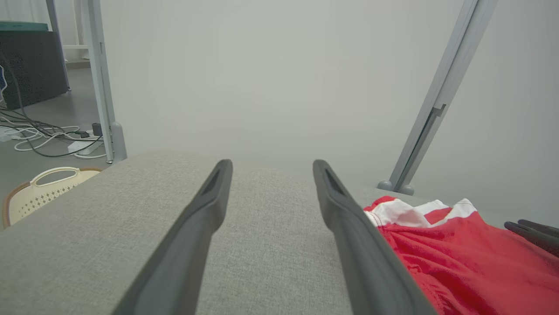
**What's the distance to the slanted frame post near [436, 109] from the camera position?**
It's 58.6 centimeters away.

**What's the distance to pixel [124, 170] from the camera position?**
It's 35.5 centimeters away.

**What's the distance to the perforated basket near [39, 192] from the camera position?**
It's 61.0 centimeters away.

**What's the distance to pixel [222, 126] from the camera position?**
It's 71.9 centimeters away.

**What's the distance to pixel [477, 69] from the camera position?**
It's 52.4 centimeters away.

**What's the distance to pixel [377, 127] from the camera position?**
It's 62.8 centimeters away.

